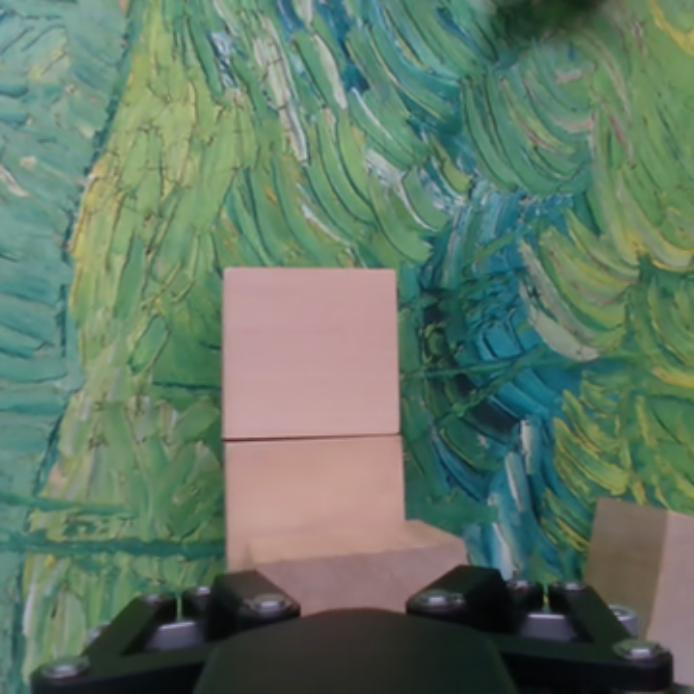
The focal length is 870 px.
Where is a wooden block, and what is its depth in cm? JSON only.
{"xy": [309, 484], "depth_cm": 30.0}
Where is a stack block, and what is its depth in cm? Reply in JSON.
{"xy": [320, 531], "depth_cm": 29.9}
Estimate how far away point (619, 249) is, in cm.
38.6
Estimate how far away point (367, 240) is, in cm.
36.5
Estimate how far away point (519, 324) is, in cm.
37.4
